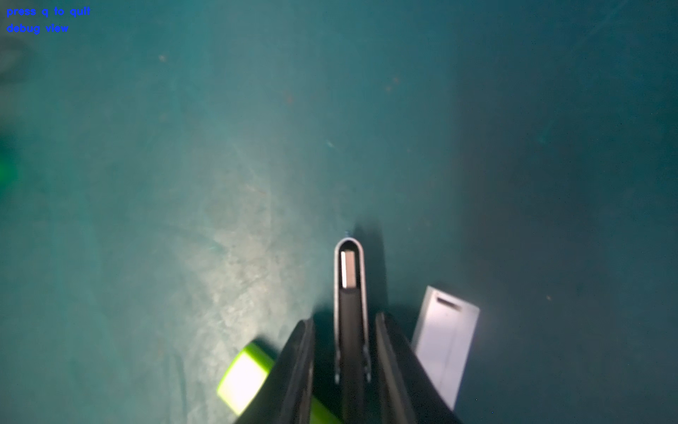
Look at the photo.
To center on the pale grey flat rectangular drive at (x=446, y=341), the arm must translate right.
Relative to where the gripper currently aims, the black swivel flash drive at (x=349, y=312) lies 0.004 m right and 0.013 m up.
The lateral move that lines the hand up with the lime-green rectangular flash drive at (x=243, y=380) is 0.036 m left.
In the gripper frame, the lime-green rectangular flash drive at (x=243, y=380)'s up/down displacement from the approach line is 0.007 m down.
